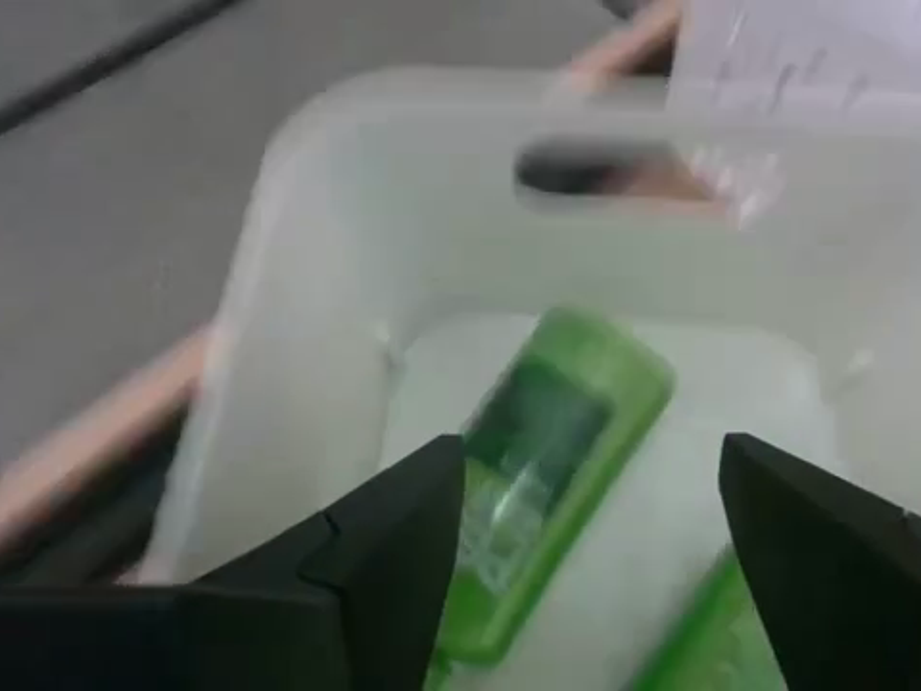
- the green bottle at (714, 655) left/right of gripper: right
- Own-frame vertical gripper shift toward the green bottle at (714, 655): down
